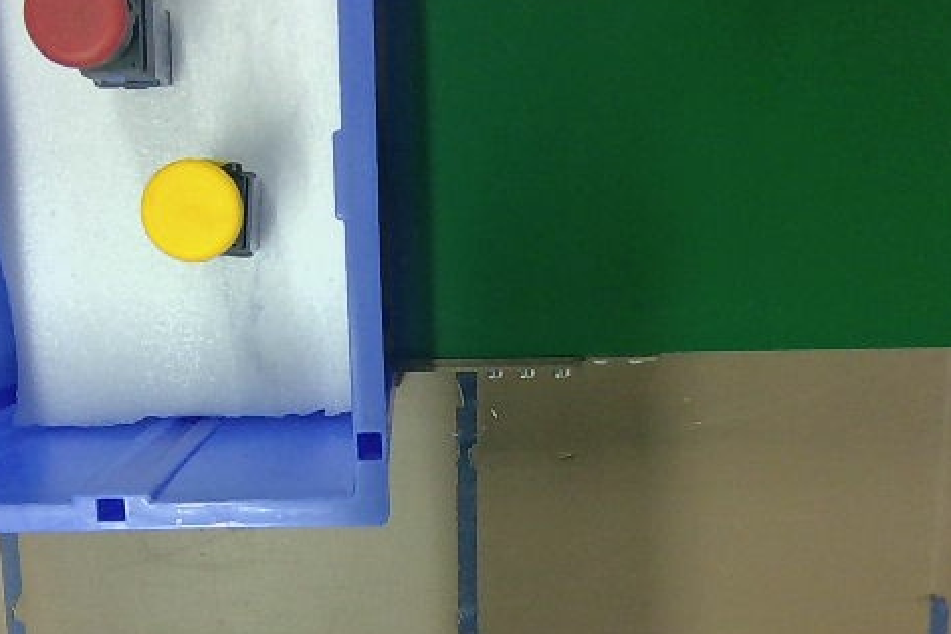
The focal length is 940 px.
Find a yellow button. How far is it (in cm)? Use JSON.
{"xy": [194, 213], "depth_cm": 35.1}
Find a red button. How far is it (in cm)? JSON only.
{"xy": [73, 15], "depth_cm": 34.1}
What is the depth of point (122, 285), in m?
0.43
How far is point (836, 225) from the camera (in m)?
0.37
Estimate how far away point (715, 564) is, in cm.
47.6
